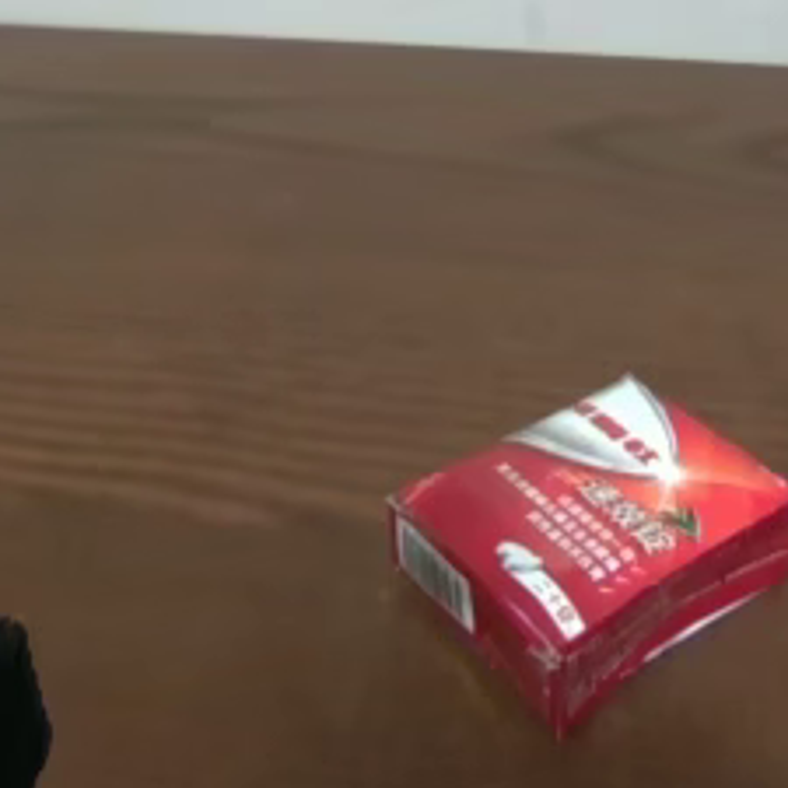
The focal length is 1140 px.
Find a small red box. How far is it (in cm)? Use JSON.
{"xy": [597, 537], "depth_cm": 28.0}
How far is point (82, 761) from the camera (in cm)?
26.7
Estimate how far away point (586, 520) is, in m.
0.28
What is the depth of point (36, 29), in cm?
64.9
